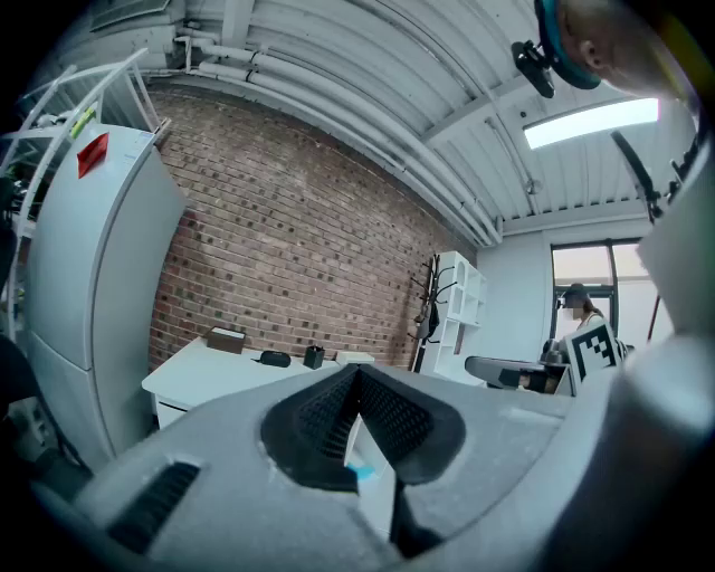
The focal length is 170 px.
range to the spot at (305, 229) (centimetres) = 112.6
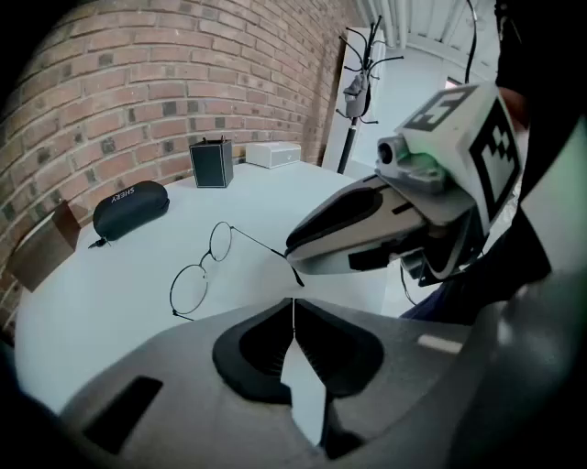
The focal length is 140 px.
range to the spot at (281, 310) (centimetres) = 8.8
